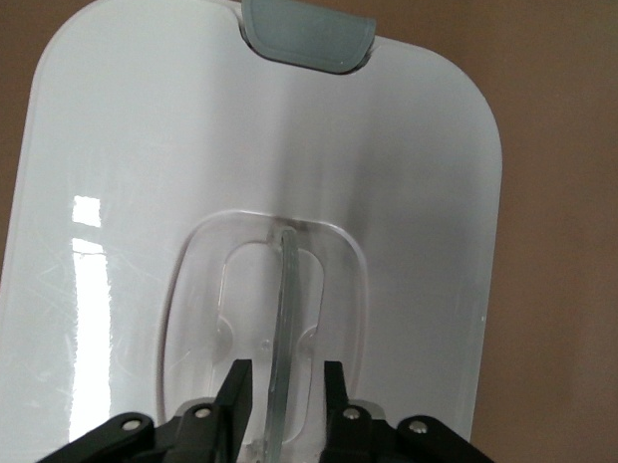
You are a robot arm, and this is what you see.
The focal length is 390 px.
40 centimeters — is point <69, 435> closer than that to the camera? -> Yes.
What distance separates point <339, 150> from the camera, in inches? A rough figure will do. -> About 8 inches.
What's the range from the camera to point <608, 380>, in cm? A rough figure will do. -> About 35 centimeters.
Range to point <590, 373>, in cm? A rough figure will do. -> About 35 centimeters.
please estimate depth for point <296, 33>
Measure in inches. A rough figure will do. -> About 8 inches.
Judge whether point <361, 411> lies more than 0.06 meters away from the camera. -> Yes.
